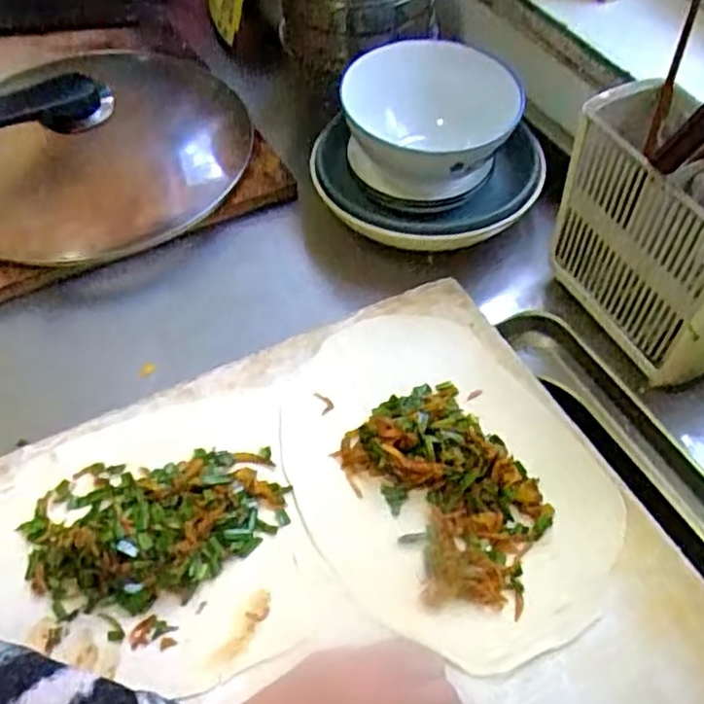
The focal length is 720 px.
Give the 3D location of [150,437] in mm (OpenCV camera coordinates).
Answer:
(-138, 58, 492)

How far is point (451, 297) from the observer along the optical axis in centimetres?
56.4

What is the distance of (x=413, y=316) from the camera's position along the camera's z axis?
55.6cm

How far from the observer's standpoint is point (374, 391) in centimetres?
51.2

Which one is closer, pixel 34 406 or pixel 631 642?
pixel 631 642

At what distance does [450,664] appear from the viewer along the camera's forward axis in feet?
1.336

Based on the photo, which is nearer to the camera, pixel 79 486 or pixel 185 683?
pixel 185 683

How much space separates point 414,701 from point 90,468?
0.258 metres

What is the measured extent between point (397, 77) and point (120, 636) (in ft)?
1.512

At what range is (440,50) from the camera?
0.577 meters

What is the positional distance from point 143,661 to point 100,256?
0.335 m

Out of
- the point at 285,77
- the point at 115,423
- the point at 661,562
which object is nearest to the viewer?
the point at 661,562

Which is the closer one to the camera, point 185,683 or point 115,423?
point 185,683

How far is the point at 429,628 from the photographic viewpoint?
0.421 m

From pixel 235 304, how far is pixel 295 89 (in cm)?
24.2

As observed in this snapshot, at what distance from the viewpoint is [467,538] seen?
1.462ft

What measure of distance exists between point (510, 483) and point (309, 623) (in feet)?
0.495

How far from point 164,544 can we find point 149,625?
4.7 cm

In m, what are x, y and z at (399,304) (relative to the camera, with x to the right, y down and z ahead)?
(0.037, -0.037, 0.562)

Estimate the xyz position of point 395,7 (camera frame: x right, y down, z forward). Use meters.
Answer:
(0.037, -0.292, 0.609)

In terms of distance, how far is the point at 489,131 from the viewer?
0.585 m

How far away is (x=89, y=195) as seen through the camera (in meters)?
0.633

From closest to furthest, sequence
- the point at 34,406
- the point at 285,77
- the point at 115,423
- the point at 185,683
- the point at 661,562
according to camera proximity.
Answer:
the point at 185,683, the point at 661,562, the point at 115,423, the point at 34,406, the point at 285,77
